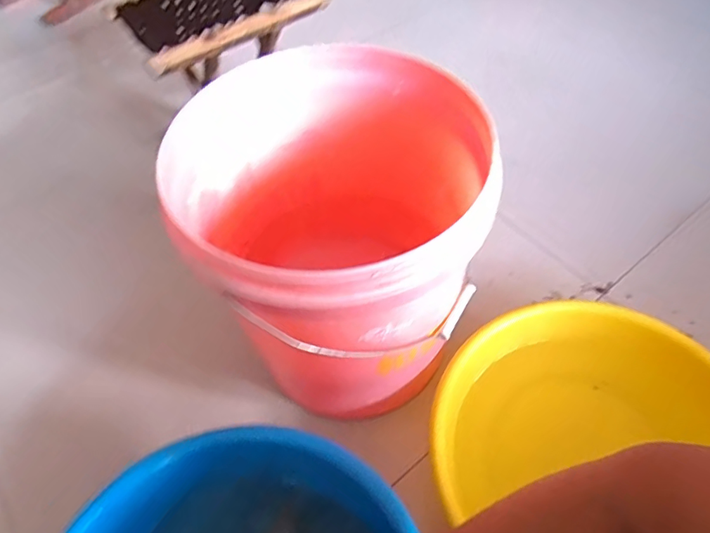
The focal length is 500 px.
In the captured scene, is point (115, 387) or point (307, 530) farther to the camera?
point (115, 387)

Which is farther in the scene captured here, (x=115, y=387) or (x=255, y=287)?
(x=115, y=387)

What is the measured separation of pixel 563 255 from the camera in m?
0.805

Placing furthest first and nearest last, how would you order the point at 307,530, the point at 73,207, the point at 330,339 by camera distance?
the point at 73,207 > the point at 307,530 > the point at 330,339

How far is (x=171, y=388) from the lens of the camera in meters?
0.730

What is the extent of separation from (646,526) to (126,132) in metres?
1.063

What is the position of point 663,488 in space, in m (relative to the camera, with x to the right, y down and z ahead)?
(0.184, 0.132, 0.291)

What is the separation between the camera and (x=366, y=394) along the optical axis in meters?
0.586

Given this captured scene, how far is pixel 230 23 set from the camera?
73.6 cm

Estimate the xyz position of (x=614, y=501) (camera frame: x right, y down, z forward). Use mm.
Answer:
(159, 144, 301)

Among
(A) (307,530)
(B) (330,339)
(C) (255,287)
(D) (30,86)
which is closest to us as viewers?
(C) (255,287)

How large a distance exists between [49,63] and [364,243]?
1.029 meters

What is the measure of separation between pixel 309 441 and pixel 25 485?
0.412m

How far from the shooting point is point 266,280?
38.2cm

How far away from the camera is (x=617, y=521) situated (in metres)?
0.299

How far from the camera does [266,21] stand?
740 millimetres

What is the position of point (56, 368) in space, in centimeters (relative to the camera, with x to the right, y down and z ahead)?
(-43.6, 15.0, 76.4)

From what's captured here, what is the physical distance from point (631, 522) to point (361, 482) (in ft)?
0.808

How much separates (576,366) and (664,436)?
0.457 ft

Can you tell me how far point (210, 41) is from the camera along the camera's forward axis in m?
0.724

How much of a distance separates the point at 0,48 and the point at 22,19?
11.0cm

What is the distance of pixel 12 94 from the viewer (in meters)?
1.210

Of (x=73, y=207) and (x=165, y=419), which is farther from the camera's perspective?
(x=73, y=207)
